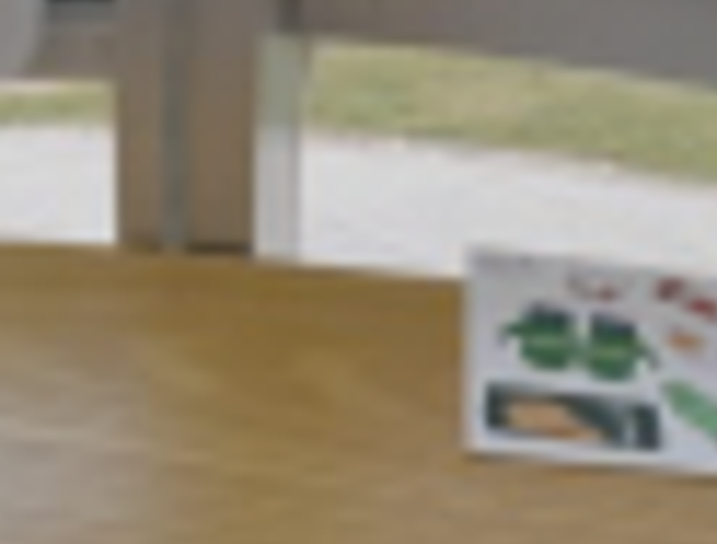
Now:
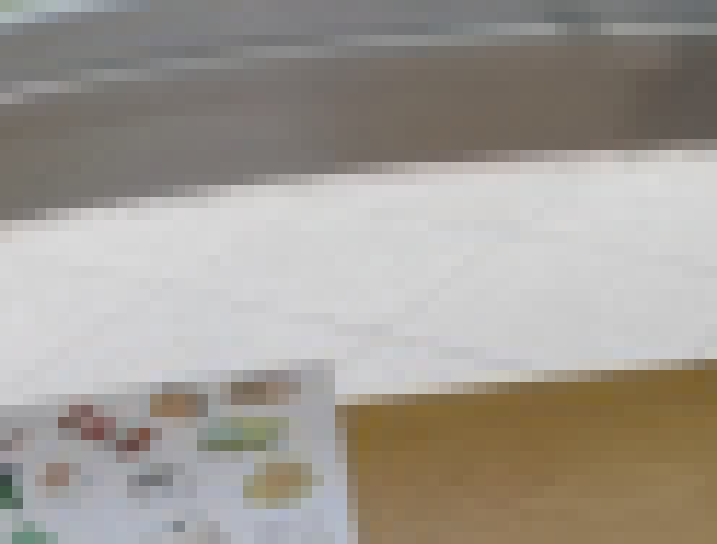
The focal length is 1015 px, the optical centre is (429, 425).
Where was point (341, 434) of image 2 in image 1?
out of view
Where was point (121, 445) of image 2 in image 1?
out of view
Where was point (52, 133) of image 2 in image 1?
out of view
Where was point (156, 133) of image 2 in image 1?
out of view
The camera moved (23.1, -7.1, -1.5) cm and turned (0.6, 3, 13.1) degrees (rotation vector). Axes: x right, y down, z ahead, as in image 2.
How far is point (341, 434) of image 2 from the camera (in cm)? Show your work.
Match in image 1: out of view, so can't triangulate
Depth ≈ 43.0 cm
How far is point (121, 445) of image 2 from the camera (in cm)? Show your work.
Match in image 1: out of view, so can't triangulate
Depth ≈ 43.2 cm
